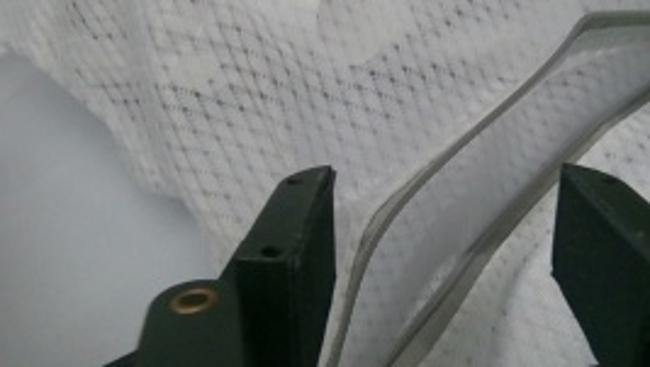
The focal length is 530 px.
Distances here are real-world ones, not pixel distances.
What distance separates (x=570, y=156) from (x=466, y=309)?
0.066m

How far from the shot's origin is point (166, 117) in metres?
0.176

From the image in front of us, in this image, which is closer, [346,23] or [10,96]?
[346,23]

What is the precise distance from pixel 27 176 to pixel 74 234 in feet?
0.158

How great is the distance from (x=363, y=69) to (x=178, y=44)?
0.061 m

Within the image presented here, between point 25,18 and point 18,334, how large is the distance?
0.423 ft

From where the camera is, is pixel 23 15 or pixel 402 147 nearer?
pixel 402 147

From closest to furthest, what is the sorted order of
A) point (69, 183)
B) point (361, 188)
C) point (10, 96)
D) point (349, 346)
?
point (349, 346), point (361, 188), point (69, 183), point (10, 96)

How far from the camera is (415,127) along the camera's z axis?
0.179 m

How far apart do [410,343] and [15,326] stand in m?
0.139

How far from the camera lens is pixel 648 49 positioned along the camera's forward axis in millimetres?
171

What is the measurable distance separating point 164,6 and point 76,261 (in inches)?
3.86

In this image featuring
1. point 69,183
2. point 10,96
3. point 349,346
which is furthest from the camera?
point 10,96

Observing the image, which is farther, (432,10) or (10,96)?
(10,96)

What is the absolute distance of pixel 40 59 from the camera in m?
0.227

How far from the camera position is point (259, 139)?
174 millimetres

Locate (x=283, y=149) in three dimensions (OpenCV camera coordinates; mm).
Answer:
(-13, -11, 173)

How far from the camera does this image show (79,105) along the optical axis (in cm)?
26.5

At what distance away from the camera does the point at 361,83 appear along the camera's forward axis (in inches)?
6.99

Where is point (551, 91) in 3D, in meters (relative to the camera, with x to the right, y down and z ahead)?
(0.078, -0.032, 0.173)

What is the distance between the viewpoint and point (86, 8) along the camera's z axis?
211 mm

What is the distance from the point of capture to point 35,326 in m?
0.194

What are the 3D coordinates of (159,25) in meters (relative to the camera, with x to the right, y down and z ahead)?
(-0.054, -0.053, 0.183)
